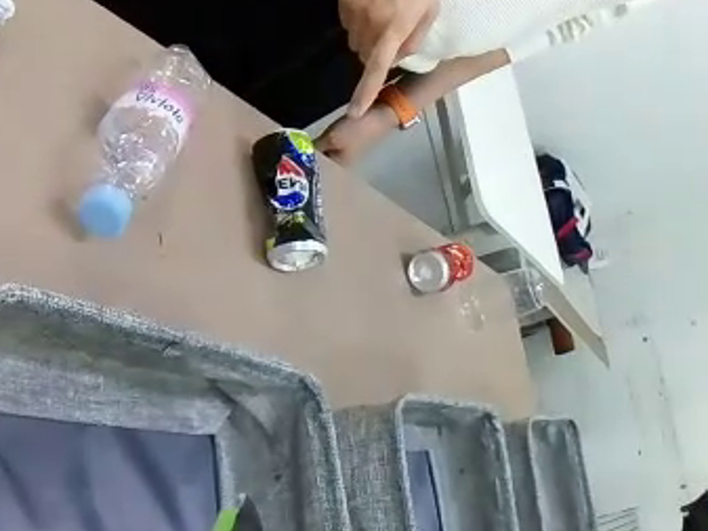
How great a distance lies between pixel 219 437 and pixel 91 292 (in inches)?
5.12

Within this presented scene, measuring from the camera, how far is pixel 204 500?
0.47 metres

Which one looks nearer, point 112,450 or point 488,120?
point 112,450

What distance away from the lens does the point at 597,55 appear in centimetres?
237.4

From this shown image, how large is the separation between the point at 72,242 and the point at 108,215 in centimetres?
3.2

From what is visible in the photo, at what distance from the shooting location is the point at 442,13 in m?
0.77

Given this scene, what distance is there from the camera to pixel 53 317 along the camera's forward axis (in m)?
0.32

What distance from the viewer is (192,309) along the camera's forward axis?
0.53 metres

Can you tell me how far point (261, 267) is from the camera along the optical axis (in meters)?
0.63

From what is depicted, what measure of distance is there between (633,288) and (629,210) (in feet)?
1.27

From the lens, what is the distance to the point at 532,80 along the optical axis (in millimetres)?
2516

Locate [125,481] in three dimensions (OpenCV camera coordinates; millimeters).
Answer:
(-134, 122, 414)

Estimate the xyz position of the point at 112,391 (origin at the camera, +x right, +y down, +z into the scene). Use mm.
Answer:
(-140, 70, 422)

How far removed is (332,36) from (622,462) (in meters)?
3.07

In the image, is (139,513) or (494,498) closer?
(139,513)

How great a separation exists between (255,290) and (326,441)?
0.16 meters

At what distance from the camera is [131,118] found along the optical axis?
468 mm

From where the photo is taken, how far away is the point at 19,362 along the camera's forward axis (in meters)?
0.36

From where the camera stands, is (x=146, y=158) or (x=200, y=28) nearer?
(x=146, y=158)

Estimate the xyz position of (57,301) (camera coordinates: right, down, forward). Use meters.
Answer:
(-0.126, 0.014, 0.308)

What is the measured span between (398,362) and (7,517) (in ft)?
1.71

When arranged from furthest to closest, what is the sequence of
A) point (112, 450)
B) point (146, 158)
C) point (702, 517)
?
point (146, 158), point (112, 450), point (702, 517)

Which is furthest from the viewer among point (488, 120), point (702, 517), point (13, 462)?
point (488, 120)
